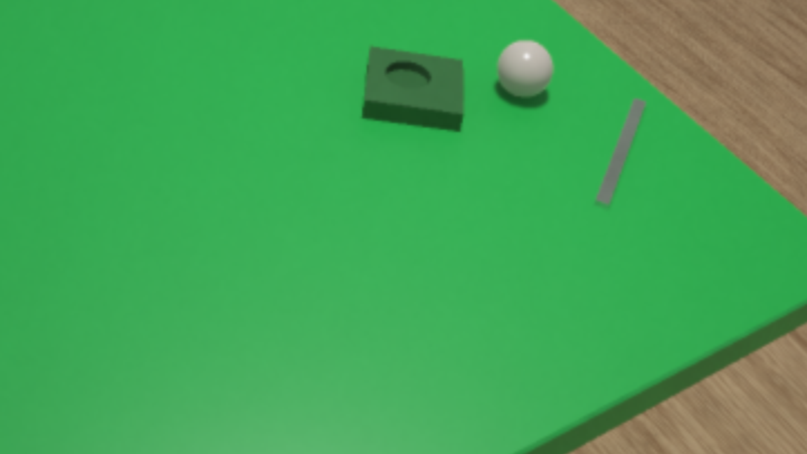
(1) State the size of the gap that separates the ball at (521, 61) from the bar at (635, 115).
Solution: Approximately 6.1 cm
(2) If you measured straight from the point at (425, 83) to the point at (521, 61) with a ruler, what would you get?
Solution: Approximately 6.8 cm
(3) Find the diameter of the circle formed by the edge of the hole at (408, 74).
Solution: Approximately 3.2 cm
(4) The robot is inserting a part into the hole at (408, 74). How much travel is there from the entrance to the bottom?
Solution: Approximately 0.7 cm
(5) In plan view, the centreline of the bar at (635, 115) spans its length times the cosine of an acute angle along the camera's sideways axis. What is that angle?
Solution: Approximately 68 deg
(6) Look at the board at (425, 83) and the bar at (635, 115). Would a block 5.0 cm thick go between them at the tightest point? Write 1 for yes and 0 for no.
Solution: 1
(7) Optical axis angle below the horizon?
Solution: Approximately 43 deg
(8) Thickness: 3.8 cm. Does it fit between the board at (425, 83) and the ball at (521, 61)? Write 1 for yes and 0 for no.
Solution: 0
